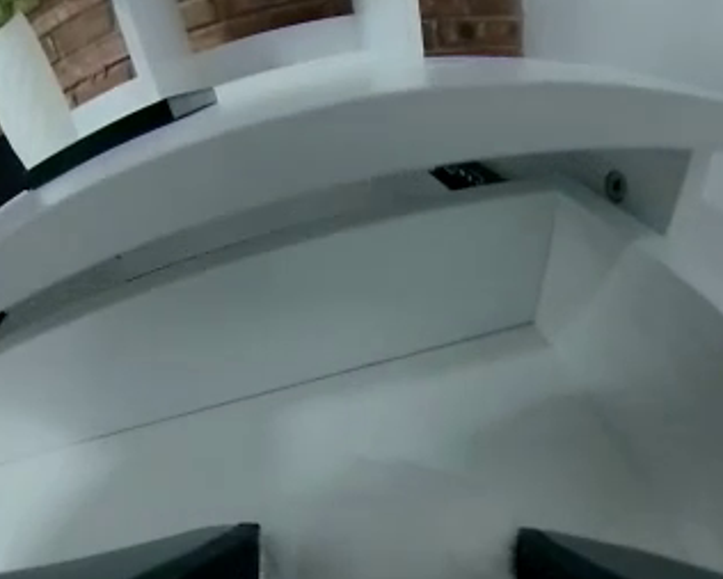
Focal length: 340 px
Between the spot at pixel <383, 46> and the spot at pixel <241, 74>, the one closer to the camera is the spot at pixel <383, 46>.
The real-world distance between the spot at pixel <241, 74> and the spot at pixel <360, 46> is approximately 18 centimetres.
Behind the spot at pixel <72, 493>, at a greater camera distance, sits the spot at pixel <175, 117>, by 5 centimetres.
The spot at pixel <580, 545> appears at a camera distance of 5 centimetres.
The direct distance between the spot at pixel <580, 545> and the spot at pixel <383, 46> works out to 49 centimetres.
Between the spot at pixel <360, 46> and the spot at pixel <204, 548>, the one that comes first in depth is the spot at pixel <204, 548>.
Straight-line distance, the spot at pixel <204, 548> to the spot at pixel <175, 117>: 22 centimetres.
